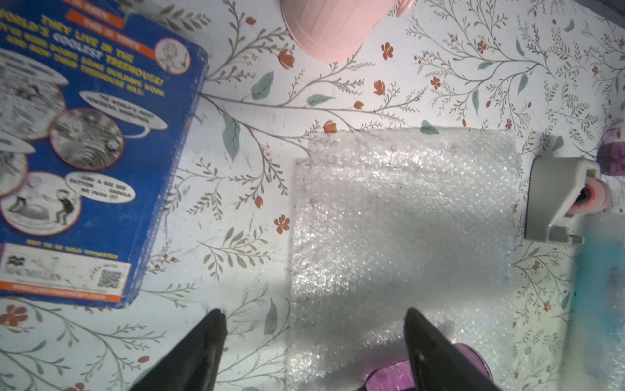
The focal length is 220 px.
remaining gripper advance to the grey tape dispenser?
Approximately 20.4 cm
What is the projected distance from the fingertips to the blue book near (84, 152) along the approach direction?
Approximately 8.2 cm
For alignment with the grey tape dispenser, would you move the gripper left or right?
Right
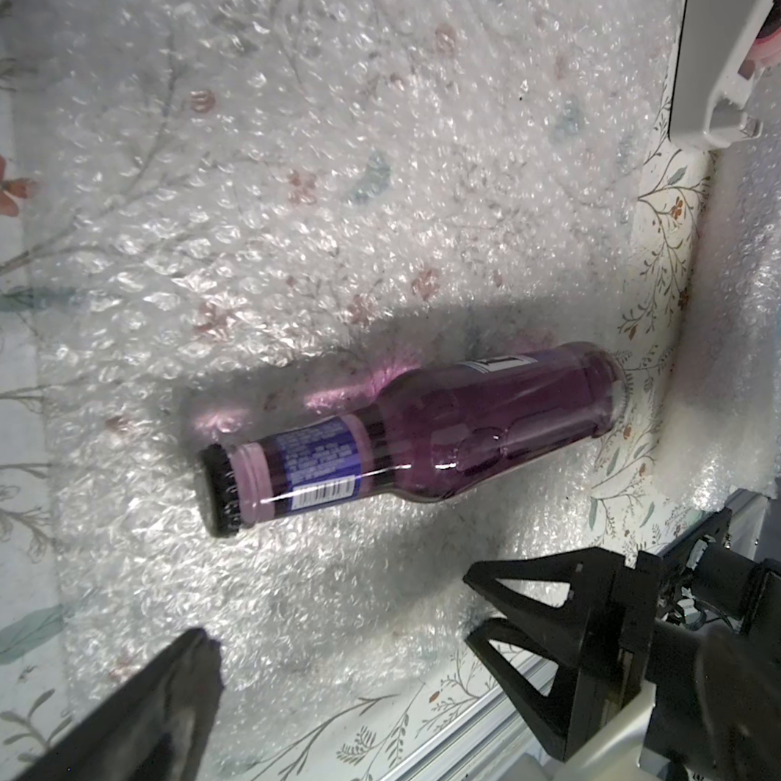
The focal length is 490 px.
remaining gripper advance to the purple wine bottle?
Approximately 9.7 cm
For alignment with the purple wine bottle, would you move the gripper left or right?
Left
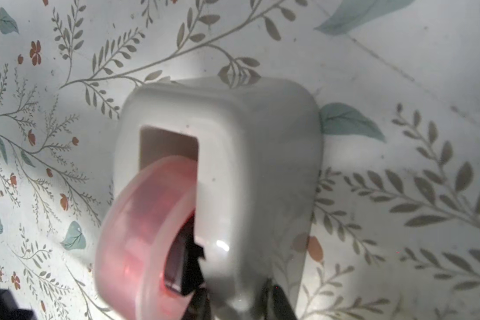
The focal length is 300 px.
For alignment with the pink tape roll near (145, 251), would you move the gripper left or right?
Left
